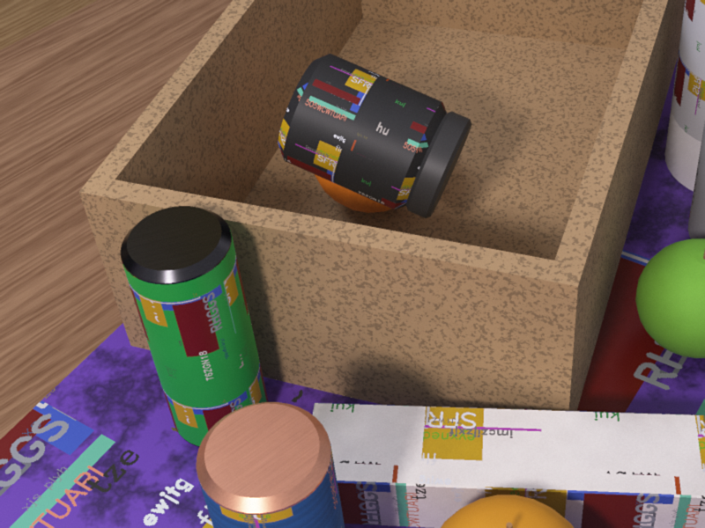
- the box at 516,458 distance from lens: 54 centimeters
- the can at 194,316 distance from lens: 53 centimeters
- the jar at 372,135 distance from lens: 60 centimeters
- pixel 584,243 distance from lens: 52 centimeters
